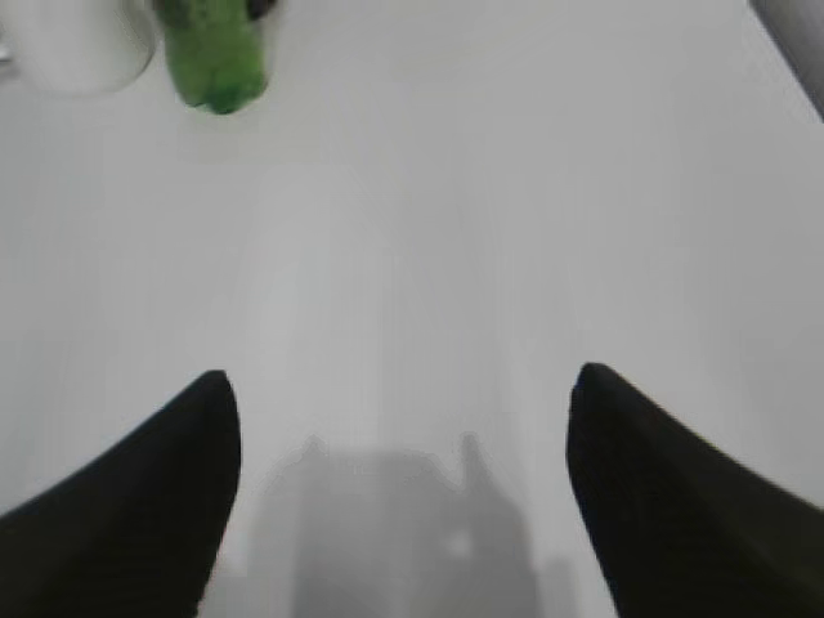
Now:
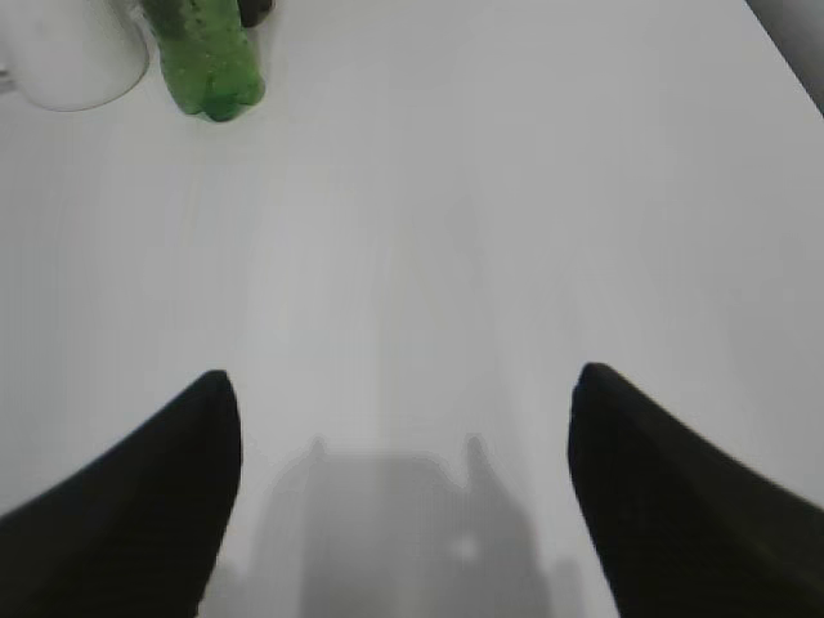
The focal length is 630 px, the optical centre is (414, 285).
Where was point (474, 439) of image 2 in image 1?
[469, 438]
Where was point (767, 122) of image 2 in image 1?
[770, 127]
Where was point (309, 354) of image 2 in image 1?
[308, 349]
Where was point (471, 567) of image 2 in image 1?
[465, 564]
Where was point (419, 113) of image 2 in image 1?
[422, 110]
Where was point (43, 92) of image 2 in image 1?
[46, 80]
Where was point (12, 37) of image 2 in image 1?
[16, 26]
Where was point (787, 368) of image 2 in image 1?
[784, 373]
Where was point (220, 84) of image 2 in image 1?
[224, 76]
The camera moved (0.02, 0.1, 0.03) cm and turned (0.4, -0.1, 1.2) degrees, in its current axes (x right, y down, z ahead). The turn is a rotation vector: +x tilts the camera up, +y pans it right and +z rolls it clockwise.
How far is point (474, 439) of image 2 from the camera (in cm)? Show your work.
Match in image 1: (469, 438)
Lens distortion: small
With the camera's turn undone = (469, 438) rotated by (-0.4, 0.1, -1.2) degrees = (473, 441)
Disparity in y = 441 - 439 = 2 px, too small to triangulate
Depth ≈ 27.7 cm
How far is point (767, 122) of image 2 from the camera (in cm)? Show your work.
Match in image 1: (770, 127)
Lens distortion: small
With the camera's turn undone = (770, 127) rotated by (-0.4, 0.1, -1.2) degrees = (767, 124)
Disparity in y = 124 - 122 = 2 px, too small to triangulate
Depth ≈ 38.9 cm
